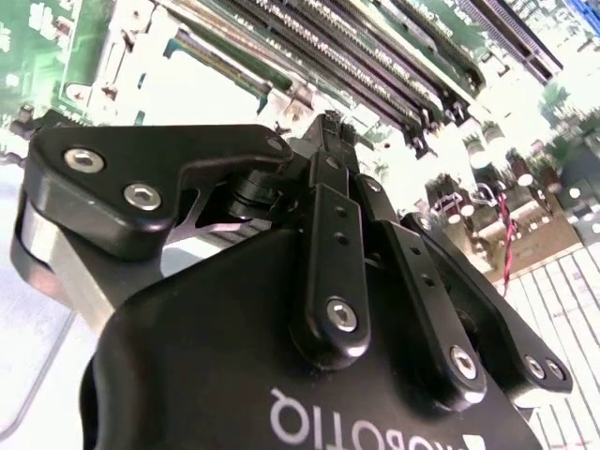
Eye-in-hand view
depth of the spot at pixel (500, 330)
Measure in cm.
~9.9 centimeters
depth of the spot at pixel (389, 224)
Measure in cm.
~11.0 centimeters
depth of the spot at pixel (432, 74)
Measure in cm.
~14.2 centimeters
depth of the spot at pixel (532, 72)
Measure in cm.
~13.3 centimeters
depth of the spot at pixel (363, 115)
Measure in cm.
~16.2 centimeters
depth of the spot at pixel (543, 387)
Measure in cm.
~8.7 centimeters
